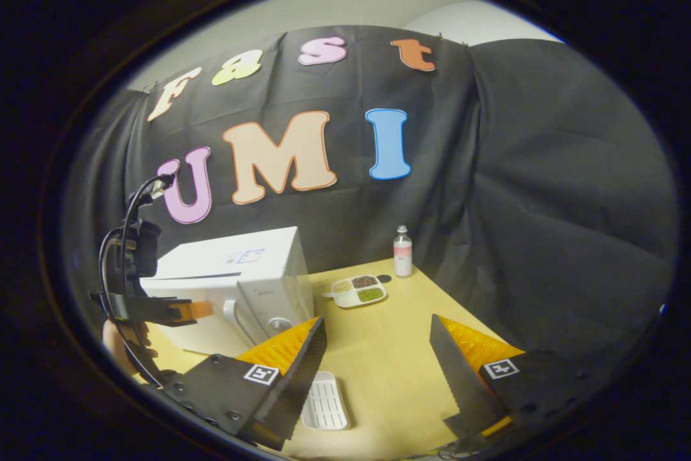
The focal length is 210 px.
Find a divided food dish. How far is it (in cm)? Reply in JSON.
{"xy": [359, 290], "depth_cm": 59.9}
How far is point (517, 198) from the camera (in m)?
0.620
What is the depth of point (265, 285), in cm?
26.9
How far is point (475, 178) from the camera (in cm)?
77.7
